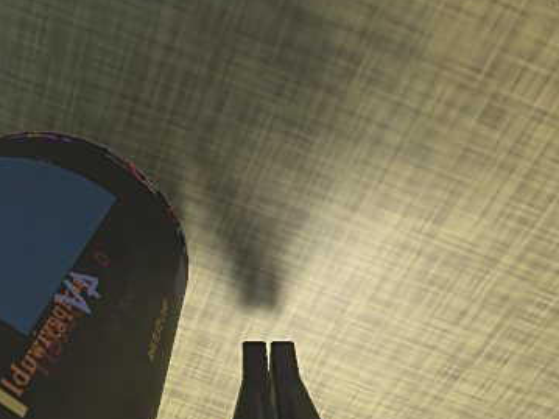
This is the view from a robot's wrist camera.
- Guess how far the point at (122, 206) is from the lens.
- 10.5 centimetres
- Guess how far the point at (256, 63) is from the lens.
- 12.0 centimetres
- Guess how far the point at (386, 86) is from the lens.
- 12.4 centimetres
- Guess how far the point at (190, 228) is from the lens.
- 13.7 centimetres
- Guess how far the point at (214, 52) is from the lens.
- 11.9 centimetres
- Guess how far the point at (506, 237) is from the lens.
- 14.3 centimetres
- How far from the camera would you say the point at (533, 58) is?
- 12.4 centimetres
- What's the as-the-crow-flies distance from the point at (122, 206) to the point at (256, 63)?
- 4.7 centimetres
